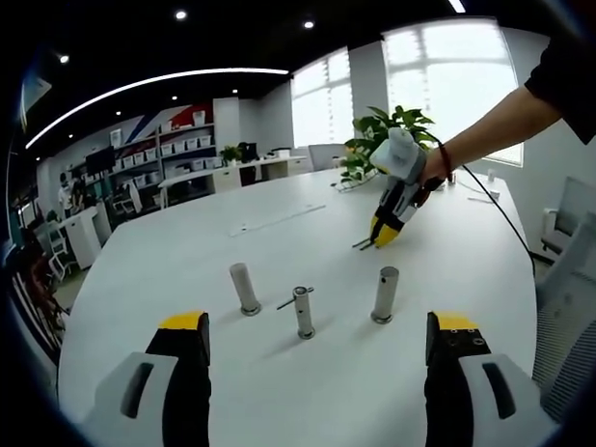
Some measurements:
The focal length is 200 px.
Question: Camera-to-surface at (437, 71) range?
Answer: 1.528 m.

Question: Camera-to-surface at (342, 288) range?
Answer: 0.265 m.

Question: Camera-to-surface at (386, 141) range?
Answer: 0.285 m.

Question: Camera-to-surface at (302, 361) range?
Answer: 0.166 m.

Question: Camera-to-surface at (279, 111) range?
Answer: 4.730 m.

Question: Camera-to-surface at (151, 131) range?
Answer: 3.882 m.

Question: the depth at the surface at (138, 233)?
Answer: 0.564 m.

